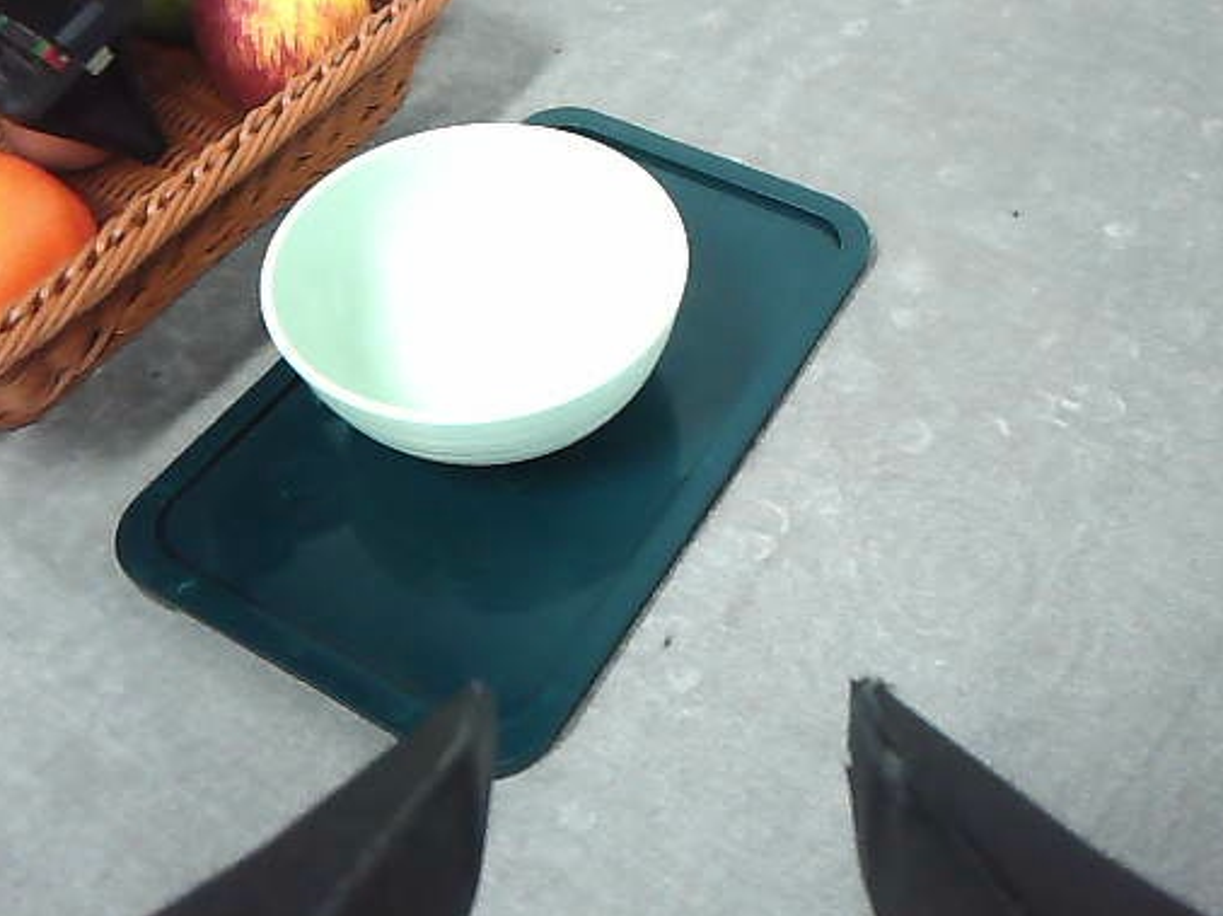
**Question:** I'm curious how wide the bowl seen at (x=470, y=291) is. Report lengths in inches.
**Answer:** Best guess: 5.0 inches.

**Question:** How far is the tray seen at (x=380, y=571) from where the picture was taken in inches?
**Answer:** I'd say 13.8 inches.

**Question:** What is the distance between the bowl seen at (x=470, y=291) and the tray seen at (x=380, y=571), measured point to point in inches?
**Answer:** Approximately 4.3 inches.

